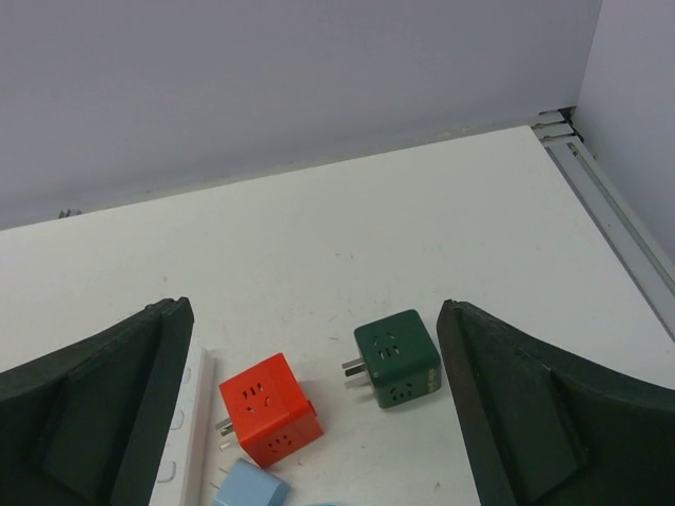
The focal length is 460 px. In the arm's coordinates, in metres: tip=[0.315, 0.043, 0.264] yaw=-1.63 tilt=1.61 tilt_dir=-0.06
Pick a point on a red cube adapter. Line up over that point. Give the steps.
Red cube adapter: pixel (271, 421)
Where the gripper would land: below the image
Offset right in the image ~ -0.077 m
Offset up in the image ~ 0.050 m
Image right, in the arm's axes = (cos(yaw), sin(yaw)) = (cos(-1.63), sin(-1.63)) = (-0.059, -0.998)
Image up, in the arm's axes = (-sin(yaw), cos(yaw)) = (0.998, -0.059)
Move = offset right * image right + offset up * image up = -0.077 * (-0.059, -0.998) + 0.050 * (0.998, -0.059) = (0.054, 0.074) m
Goal = tip + move = (0.315, 0.043) + (0.054, 0.074) = (0.369, 0.117) m
Distance to move = sqrt(0.054**2 + 0.074**2) = 0.092 m
Lined up already (within 0.02 m)? 0.092 >= 0.02, so no
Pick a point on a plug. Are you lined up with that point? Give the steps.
Plug: pixel (396, 366)
Where the gripper would land: below the image
Offset right in the image ~ 0.020 m
Offset up in the image ~ 0.086 m
Image right, in the arm's axes = (cos(yaw), sin(yaw)) = (cos(-1.63), sin(-1.63)) = (-0.059, -0.998)
Image up, in the arm's axes = (-sin(yaw), cos(yaw)) = (0.998, -0.059)
Move = offset right * image right + offset up * image up = 0.020 * (-0.059, -0.998) + 0.086 * (0.998, -0.059) = (0.085, -0.025) m
Goal = tip + move = (0.315, 0.043) + (0.085, -0.025) = (0.400, 0.018) m
Distance to move = sqrt(0.085**2 + (-0.025)**2) = 0.089 m
Lined up (within 0.02 m)? 0.089 >= 0.02, so no
